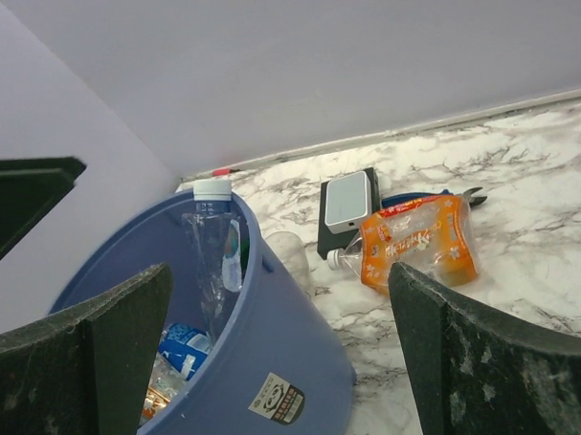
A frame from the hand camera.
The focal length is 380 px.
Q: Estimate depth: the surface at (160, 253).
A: Somewhere near 16.8 inches.
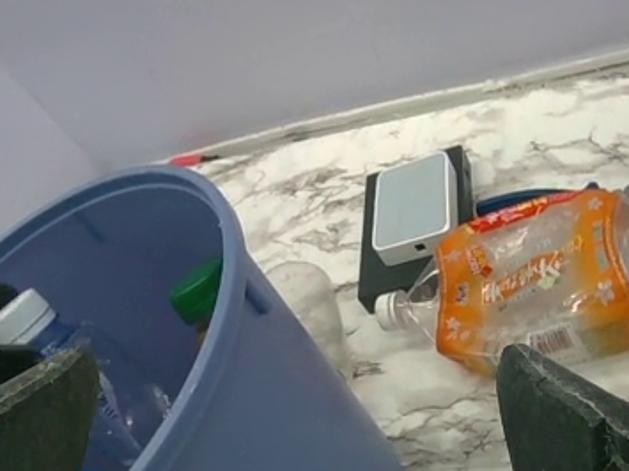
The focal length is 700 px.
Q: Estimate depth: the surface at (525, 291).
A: Somewhere near 18.9 inches.
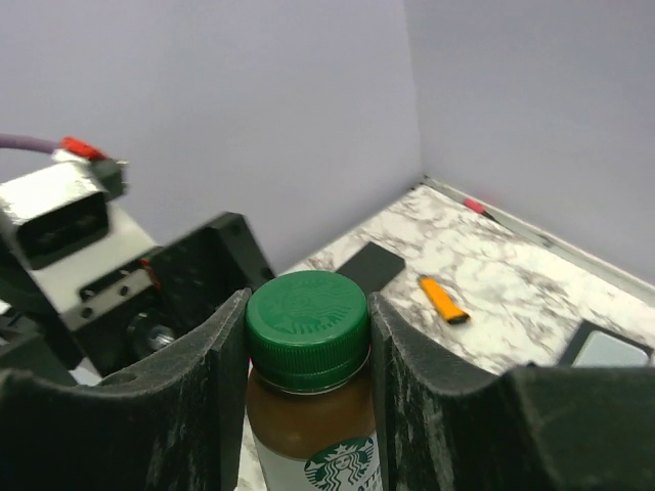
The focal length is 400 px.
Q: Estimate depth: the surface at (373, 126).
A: Somewhere near 35.5 inches.
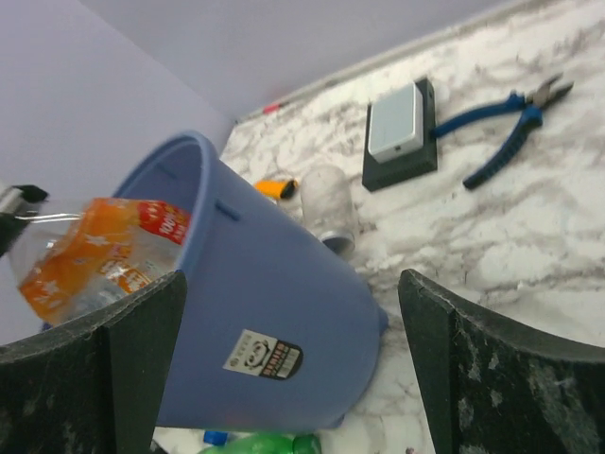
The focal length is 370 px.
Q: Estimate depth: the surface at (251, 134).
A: Somewhere near 35.2 inches.
